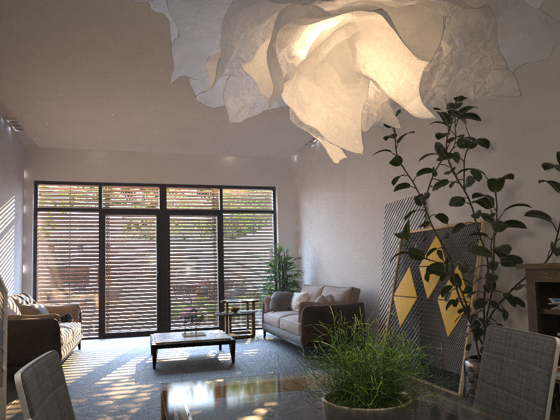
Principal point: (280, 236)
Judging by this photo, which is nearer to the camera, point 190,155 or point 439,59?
point 439,59

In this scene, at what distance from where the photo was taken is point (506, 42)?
4.37ft

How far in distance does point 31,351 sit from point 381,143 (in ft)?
16.5

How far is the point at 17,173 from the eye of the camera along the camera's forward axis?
8.17 metres

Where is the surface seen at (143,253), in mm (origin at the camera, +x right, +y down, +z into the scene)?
(-2631, 323, 9302)

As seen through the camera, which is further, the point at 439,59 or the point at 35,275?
the point at 35,275

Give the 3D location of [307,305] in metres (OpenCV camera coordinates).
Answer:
(0.38, 0.94, 6.59)

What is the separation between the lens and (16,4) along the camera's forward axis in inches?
158

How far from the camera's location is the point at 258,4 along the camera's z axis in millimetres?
1107

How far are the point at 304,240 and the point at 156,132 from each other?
3.57 m

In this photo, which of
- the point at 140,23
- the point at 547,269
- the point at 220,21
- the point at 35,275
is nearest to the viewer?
the point at 220,21

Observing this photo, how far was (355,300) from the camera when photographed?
265 inches

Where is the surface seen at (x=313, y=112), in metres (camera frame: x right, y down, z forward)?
(0.08, -0.31, 1.21)

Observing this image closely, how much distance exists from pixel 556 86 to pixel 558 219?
1046 millimetres

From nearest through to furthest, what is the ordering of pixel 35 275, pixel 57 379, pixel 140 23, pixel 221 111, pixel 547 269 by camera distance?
pixel 57 379 → pixel 547 269 → pixel 140 23 → pixel 221 111 → pixel 35 275

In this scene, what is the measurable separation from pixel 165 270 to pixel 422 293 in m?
5.54

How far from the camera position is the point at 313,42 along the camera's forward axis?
1.21 meters

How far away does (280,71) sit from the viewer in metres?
1.12

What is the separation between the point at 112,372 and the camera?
5785 mm

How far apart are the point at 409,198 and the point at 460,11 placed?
476 cm

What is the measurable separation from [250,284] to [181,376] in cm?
444

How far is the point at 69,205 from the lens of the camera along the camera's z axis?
900 cm

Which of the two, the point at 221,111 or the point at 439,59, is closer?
the point at 439,59
